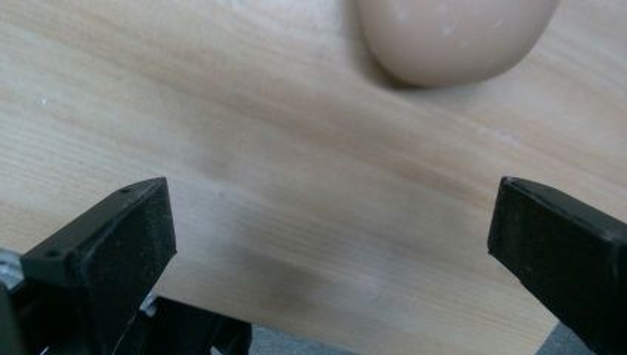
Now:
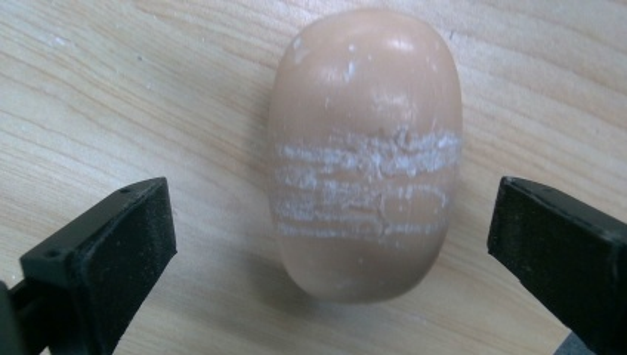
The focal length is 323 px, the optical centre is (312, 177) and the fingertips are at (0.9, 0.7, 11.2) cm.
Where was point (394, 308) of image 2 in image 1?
[480, 124]
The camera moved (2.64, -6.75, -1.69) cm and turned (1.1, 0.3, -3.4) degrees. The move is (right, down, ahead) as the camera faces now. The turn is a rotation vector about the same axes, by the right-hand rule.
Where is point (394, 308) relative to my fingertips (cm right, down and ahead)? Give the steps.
Same point in image 1: (480, 124)
Lens distortion: small
With the camera's turn undone = (480, 124) rotated by (-1.1, -0.3, 3.4) degrees = (480, 140)
Parallax in y = 140 - 308 = -168 px
Pixels from centre = 140 - 177 = -37 px
Depth = (focal length · move down - pixels from centre · move ahead) / parallax = (323 · (-6.75) - (-37) · (-1.69)) / (-168) = (-2180.25 - 62.53) / (-168) = -2242.78 / (-168) = 13.3 cm
Right of the camera = (x - centre x) · depth / focal length = (394 - 312) · 13.3 / 323 = 3.4 cm
Down from the camera = (y - centre y) · depth / focal length = (308 - 177) · 13.3 / 323 = 5.4 cm
From the fingertips = (right, down, depth) - fingertips = (3.4, 5.4, 13.3) - (0.9, 0.7, 11.2) = (2.5, 4.7, 2.1) cm
Between the fingers? no
